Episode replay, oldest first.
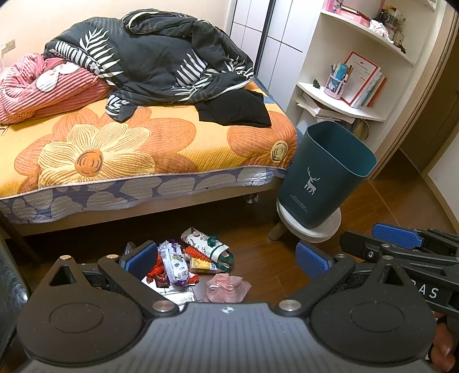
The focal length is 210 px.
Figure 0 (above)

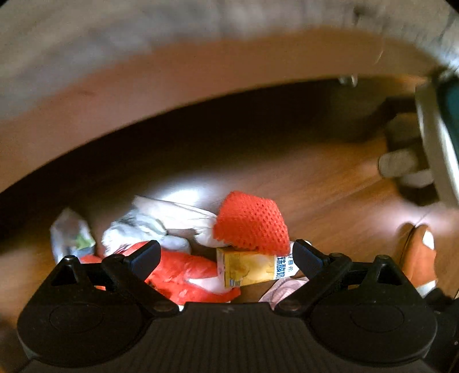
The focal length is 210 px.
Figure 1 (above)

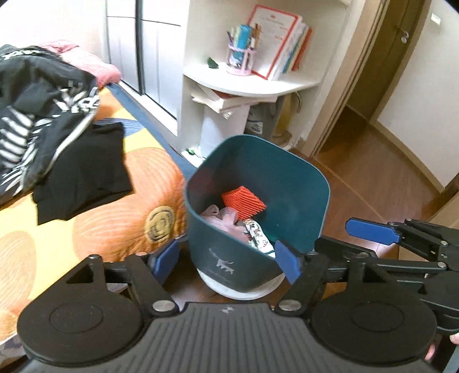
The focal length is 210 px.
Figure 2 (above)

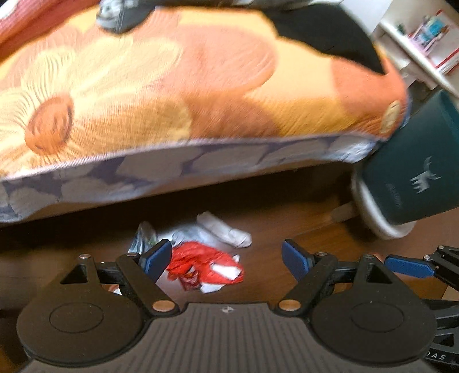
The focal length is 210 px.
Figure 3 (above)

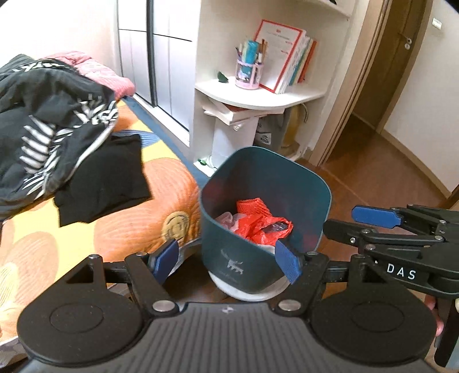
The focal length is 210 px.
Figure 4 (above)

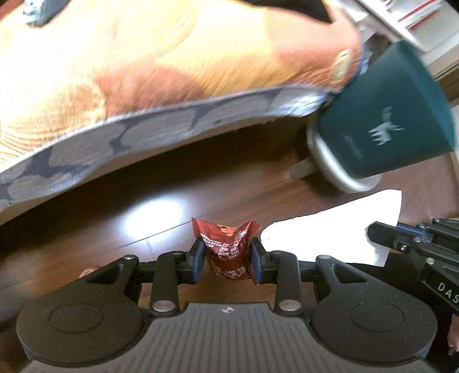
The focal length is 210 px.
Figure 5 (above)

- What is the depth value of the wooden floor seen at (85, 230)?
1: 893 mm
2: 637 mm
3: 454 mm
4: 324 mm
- 3
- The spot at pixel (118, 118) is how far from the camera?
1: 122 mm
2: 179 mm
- 2
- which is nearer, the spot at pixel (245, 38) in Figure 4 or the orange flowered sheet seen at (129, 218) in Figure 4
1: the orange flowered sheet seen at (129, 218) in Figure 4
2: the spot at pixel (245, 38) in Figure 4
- 1
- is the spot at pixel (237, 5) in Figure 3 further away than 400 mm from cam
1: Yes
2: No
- 2
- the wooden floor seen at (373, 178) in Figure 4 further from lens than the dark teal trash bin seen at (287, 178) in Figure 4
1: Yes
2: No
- 1
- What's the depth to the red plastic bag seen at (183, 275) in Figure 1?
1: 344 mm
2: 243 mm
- 2
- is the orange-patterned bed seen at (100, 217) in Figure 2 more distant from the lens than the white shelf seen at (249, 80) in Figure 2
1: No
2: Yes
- 1
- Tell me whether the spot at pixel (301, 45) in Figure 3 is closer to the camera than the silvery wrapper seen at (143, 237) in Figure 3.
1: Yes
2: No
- 1
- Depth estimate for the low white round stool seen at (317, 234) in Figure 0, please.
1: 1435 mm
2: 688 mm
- 2
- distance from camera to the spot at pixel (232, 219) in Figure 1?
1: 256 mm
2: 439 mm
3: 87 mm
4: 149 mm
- 1
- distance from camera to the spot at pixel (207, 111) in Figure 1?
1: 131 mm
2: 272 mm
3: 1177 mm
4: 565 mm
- 2
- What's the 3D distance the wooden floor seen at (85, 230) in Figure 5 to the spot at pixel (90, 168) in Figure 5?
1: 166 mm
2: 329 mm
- 2
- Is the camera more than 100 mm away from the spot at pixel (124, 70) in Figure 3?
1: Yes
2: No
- 1
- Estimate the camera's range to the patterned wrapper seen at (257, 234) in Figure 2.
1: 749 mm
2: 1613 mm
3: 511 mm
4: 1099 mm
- 3
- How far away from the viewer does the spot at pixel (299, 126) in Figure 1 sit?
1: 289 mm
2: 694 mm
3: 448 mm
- 1
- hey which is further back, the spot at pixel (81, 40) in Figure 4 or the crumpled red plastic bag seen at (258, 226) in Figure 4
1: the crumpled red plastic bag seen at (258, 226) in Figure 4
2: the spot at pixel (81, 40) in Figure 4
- 2
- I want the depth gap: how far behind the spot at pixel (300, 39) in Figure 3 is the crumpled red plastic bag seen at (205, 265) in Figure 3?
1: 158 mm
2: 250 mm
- 2
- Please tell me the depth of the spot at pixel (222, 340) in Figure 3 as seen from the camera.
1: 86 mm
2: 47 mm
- 2
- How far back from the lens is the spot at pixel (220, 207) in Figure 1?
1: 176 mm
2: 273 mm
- 2
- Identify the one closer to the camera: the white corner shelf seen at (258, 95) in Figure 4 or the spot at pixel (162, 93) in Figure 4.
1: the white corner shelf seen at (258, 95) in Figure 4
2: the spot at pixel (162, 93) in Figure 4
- 1
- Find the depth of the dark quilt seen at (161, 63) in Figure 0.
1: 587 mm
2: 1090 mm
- 1
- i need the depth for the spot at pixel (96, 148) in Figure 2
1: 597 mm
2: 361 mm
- 2
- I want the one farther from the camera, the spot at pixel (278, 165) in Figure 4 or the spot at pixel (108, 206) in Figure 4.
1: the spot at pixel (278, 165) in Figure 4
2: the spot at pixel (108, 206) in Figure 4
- 1
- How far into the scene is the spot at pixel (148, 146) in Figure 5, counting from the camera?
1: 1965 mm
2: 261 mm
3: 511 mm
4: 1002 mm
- 2
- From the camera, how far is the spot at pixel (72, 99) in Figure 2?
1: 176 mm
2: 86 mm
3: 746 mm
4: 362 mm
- 4
